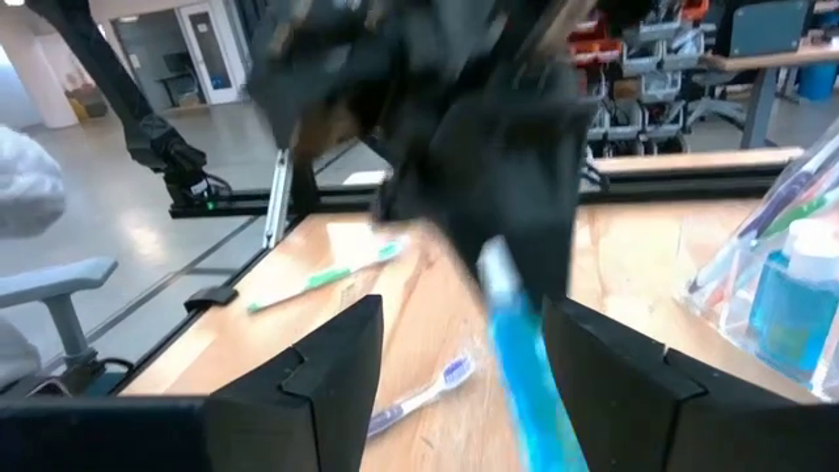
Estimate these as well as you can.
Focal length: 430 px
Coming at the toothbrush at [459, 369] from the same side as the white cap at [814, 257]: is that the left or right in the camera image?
right
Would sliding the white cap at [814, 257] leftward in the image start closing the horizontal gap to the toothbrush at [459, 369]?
yes
